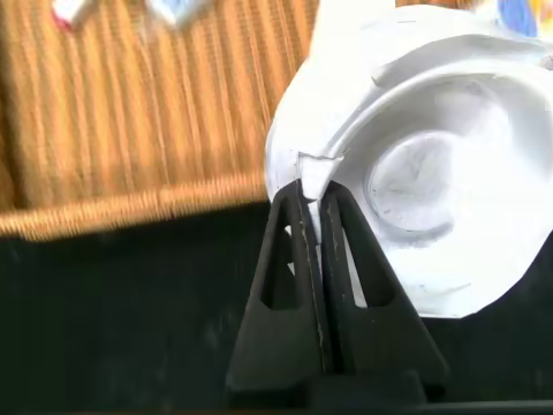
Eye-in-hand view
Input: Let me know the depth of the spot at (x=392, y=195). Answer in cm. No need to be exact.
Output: Around 14 centimetres
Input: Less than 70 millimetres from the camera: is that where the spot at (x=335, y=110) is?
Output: No
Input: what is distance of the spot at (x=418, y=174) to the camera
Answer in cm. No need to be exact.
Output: Around 14 centimetres
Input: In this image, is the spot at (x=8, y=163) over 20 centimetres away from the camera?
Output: Yes
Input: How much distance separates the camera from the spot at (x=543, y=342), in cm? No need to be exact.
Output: Around 30 centimetres
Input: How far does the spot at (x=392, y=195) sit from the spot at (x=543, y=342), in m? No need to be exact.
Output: Around 0.26 metres
